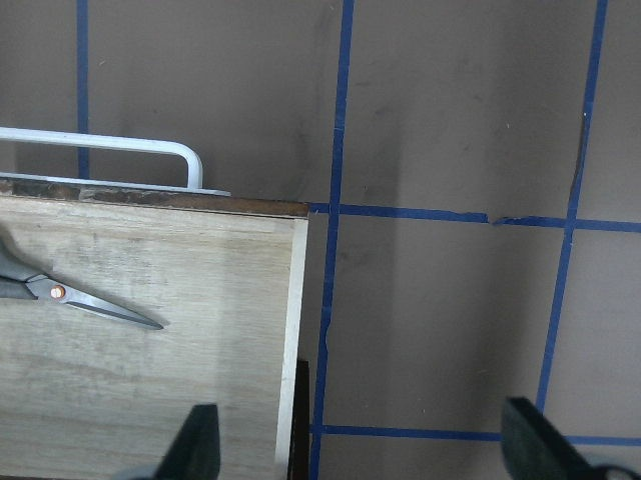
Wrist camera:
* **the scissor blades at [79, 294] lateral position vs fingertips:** left 19.5 cm
